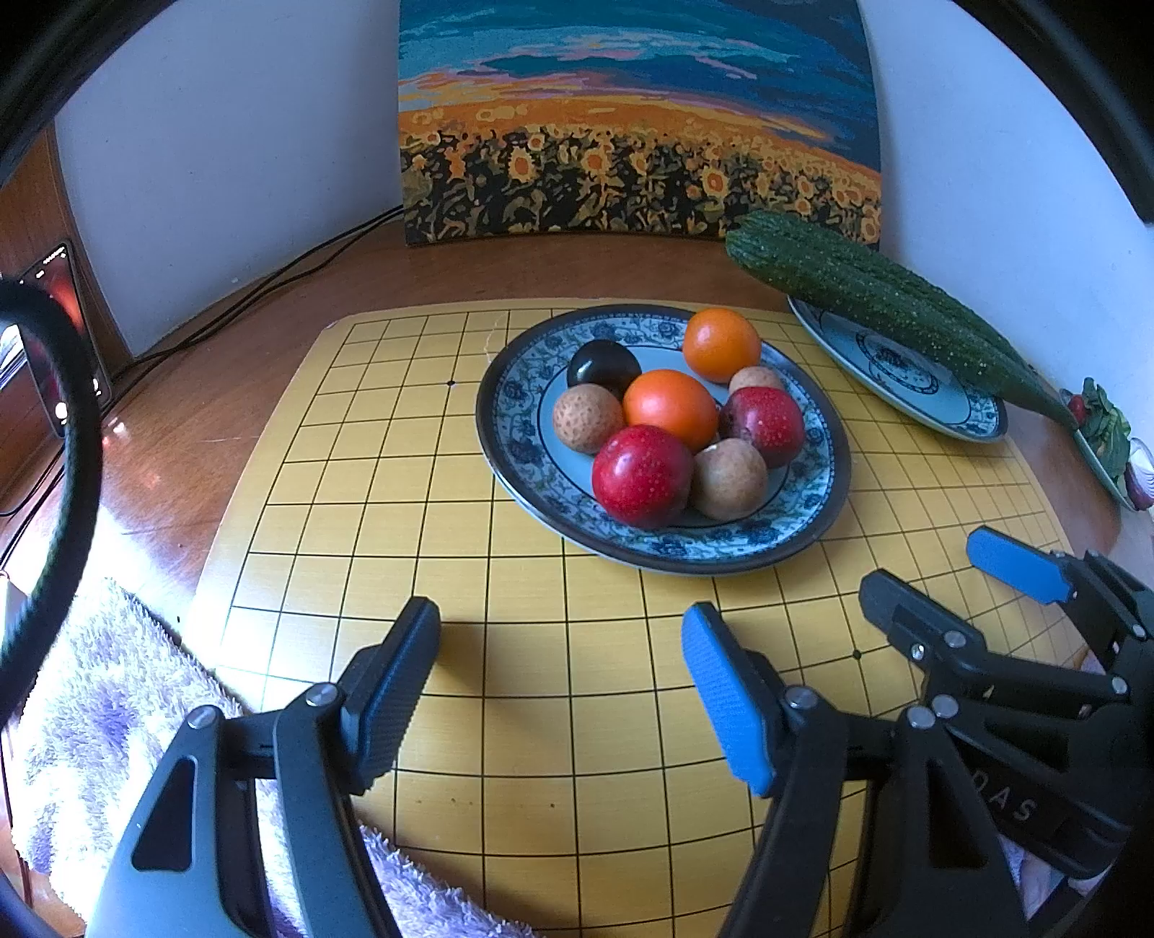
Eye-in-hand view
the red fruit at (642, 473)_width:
1.1 in
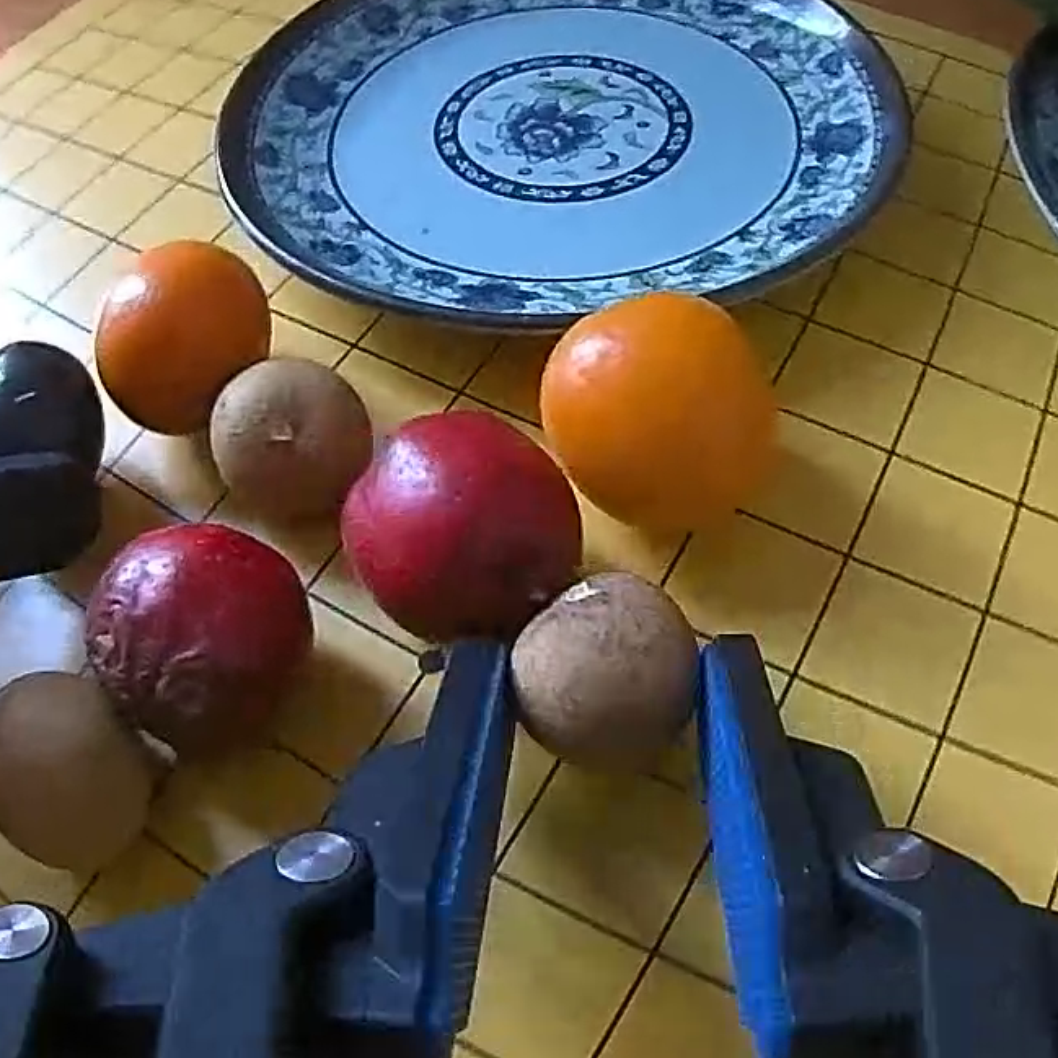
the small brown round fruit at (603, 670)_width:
0.8 in
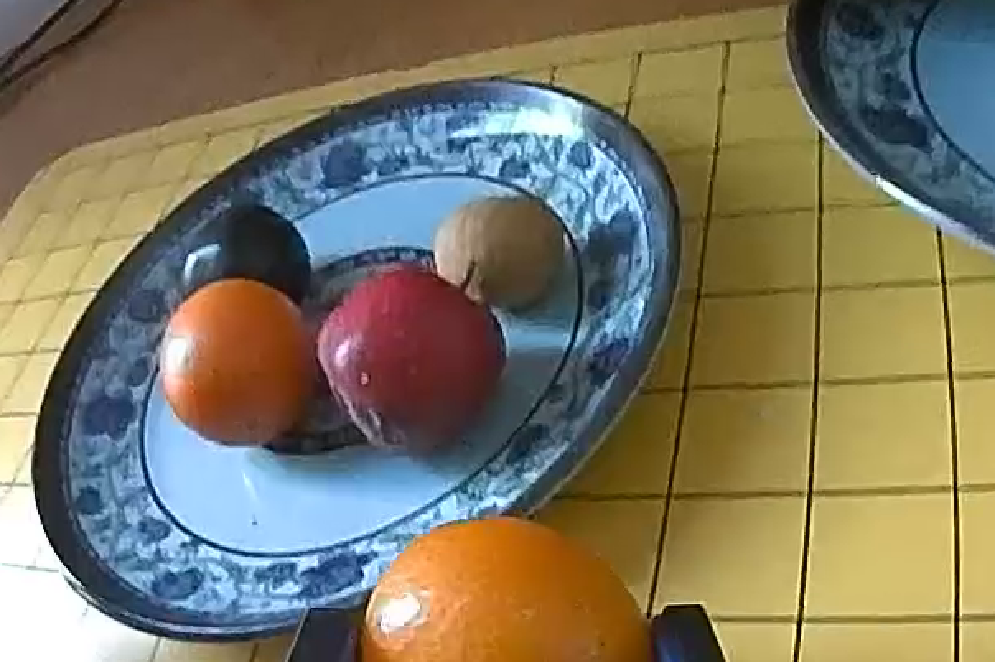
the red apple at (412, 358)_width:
1.2 in
